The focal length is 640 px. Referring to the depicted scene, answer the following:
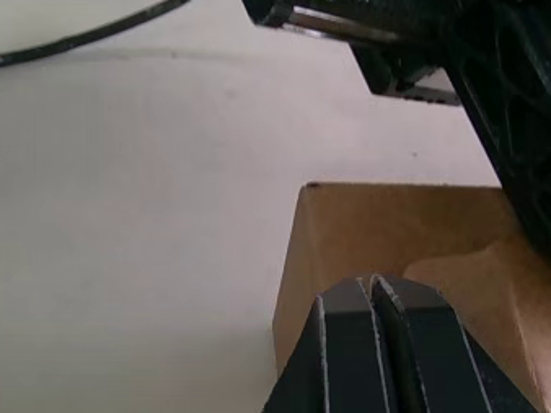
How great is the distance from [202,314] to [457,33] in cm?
9.9

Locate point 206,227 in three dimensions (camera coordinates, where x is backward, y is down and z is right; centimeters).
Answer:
(-20.1, 0.7, -2.1)

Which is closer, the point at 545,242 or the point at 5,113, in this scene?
the point at 545,242

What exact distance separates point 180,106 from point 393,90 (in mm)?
100

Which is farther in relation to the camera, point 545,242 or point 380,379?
point 545,242

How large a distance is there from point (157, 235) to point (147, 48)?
8.4 cm

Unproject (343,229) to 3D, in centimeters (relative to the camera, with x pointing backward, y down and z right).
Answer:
(-12.7, 0.5, 1.4)

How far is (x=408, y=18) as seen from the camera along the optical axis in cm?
13.4

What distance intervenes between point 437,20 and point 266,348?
3.71 inches

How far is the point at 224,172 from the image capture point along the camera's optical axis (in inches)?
8.48

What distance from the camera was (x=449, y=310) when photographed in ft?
0.253

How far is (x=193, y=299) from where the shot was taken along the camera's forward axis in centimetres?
18.3

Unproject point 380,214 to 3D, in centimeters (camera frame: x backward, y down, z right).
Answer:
(-12.9, 0.2, 2.1)

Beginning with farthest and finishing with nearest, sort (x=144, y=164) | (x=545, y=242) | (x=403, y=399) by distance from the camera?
(x=144, y=164), (x=545, y=242), (x=403, y=399)

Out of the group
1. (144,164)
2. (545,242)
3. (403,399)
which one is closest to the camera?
(403,399)

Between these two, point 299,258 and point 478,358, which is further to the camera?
point 299,258

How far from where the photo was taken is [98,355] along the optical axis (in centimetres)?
16.9

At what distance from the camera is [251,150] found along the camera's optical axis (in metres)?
0.222

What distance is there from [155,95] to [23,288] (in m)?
0.085

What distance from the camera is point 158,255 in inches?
7.56

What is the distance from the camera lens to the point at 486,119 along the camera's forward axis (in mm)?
134

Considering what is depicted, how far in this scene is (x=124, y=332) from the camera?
0.174 metres

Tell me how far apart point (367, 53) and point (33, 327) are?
112mm
